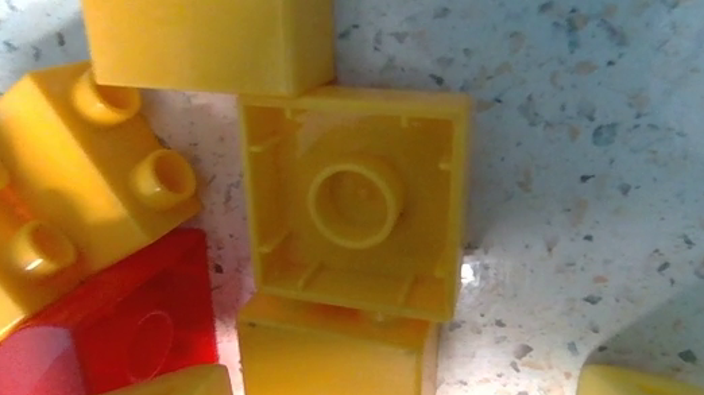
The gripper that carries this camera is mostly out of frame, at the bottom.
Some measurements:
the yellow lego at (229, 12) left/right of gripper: Left
